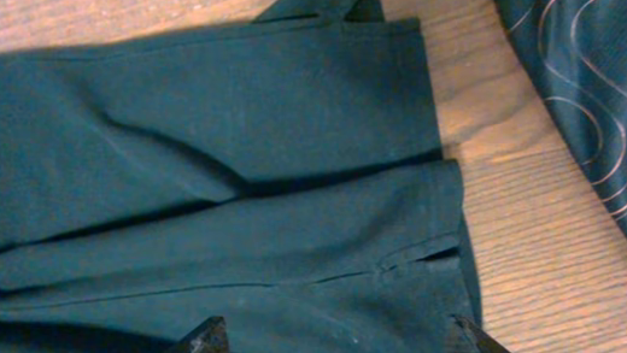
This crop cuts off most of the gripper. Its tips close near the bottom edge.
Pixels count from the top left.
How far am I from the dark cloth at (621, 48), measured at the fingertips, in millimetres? 205 mm.
